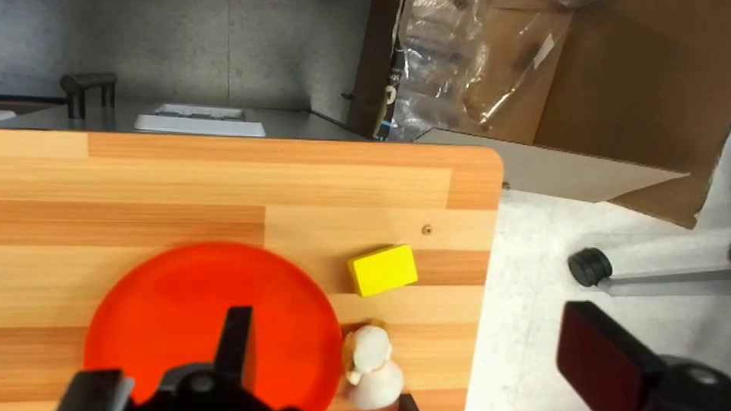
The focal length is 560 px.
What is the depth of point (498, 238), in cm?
104.3
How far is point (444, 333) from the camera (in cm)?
45.0
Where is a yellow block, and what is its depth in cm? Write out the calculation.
Pixel: (384, 270)
Edges: (352, 280), (414, 260)
Size in the image = √((414 − 352)² + (280 − 260)²) = 65 px
Actual size ≈ 4.8 cm
Depth = focal length × actual size ÷ size in the image = 560 × 4.8 ÷ 65 = 41.4 cm
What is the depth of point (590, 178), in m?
0.717
